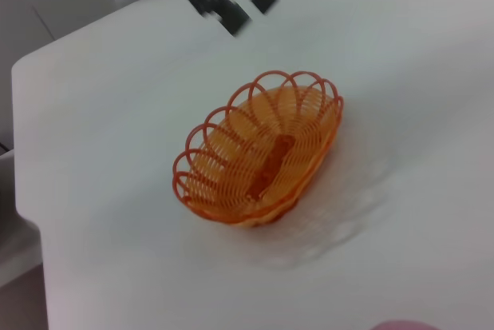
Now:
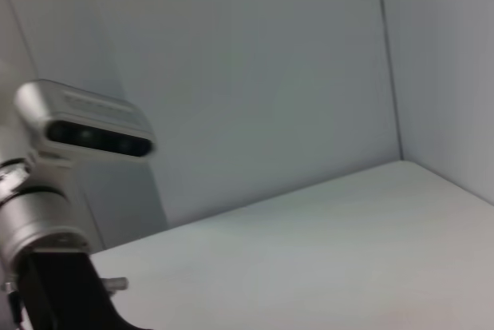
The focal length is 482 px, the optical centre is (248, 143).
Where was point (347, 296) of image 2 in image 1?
[269, 27]
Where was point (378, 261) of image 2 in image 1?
[292, 0]
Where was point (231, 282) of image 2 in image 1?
[180, 39]
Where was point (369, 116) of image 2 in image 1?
out of view
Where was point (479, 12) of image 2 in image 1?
out of view
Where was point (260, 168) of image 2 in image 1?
out of view
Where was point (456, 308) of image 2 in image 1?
[347, 15]
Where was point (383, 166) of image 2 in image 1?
out of view
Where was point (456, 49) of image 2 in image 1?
out of view
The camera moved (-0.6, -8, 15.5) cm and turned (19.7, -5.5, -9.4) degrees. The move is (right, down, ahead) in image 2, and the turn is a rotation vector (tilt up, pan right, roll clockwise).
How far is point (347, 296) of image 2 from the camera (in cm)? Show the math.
In image 1: (269, 27)
Lens distortion: small
Corrected for the turn = (269, 27) rotated by (-19.7, 5.5, 9.4) degrees = (320, 203)
Disparity in y = 203 - 296 = -93 px
Pixels from centre = 203 - 143 = 60 px
Depth = (focal length × move down - pixels from centre × move ahead) / disparity = (482 × (-8) - 60 × 15.5) / (-93) = (-3856 - 930) / (-93) = -4786 / (-93) = 51.5 cm
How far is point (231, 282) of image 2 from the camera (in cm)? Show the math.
In image 1: (180, 39)
Lens distortion: small
Corrected for the turn = (180, 39) rotated by (-19.7, 5.5, 9.4) degrees = (232, 201)
Disparity in y = 201 - 282 = -81 px
Pixels from centre = 201 - 143 = 58 px
Depth = (focal length × move down - pixels from centre × move ahead) / disparity = (482 × (-8) - 58 × 15.5) / (-81) = (-3856 - 899) / (-81) = -4755 / (-81) = 58.7 cm
